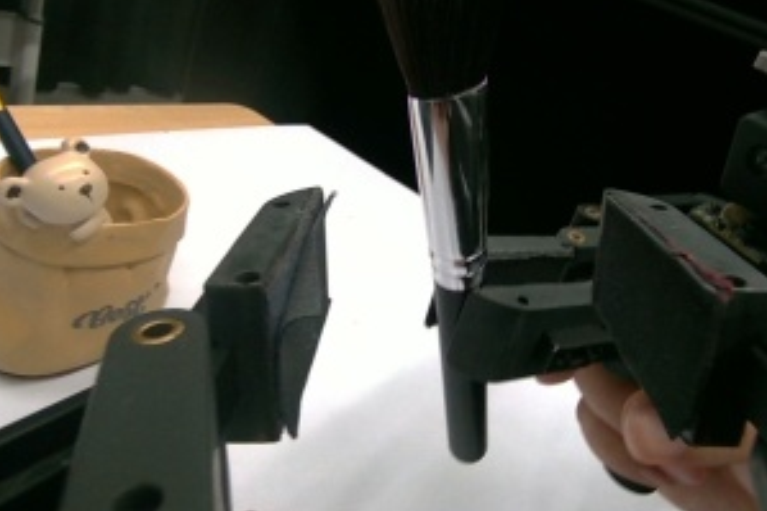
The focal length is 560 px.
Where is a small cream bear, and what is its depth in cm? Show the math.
Pixel: (57, 193)
Opposite edges: (25, 221), (103, 172)
Size in pixels = √((103 - 25)² + (221 - 172)²) = 92 px
Physical size ≈ 3.2 cm
Distance = focal length · physical size / size in pixels = 560 · 3.2 / 92 = 19.5 cm
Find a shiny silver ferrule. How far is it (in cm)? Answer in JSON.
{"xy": [447, 116], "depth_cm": 10.1}
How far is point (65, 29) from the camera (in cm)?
152.7
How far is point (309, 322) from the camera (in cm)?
9.1
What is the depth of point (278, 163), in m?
0.528
